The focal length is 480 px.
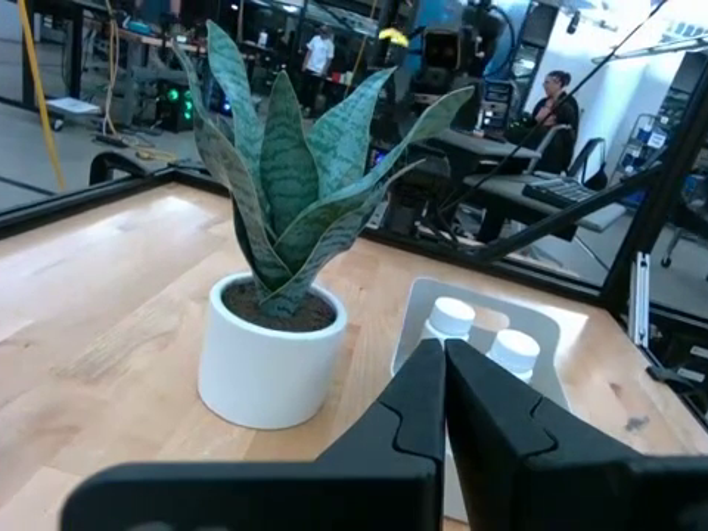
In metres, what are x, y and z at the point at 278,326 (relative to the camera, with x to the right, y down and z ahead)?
(-0.050, 0.041, 0.325)

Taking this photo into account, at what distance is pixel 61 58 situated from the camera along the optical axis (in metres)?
3.792

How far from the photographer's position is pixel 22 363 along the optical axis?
0.332 m

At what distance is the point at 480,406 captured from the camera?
0.073 metres

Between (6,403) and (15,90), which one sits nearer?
(6,403)

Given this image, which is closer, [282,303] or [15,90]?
[282,303]

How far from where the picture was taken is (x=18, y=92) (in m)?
3.780

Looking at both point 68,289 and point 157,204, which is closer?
point 68,289

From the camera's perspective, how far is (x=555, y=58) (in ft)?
12.993

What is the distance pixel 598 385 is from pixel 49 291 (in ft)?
1.750

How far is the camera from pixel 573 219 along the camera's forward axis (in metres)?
0.721

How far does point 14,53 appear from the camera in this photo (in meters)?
3.915

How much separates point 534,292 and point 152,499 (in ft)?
2.481

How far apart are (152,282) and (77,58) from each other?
13.290ft

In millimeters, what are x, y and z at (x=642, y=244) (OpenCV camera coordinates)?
(447, -33, 701)

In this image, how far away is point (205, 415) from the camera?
0.328 m

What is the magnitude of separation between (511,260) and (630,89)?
3.871m
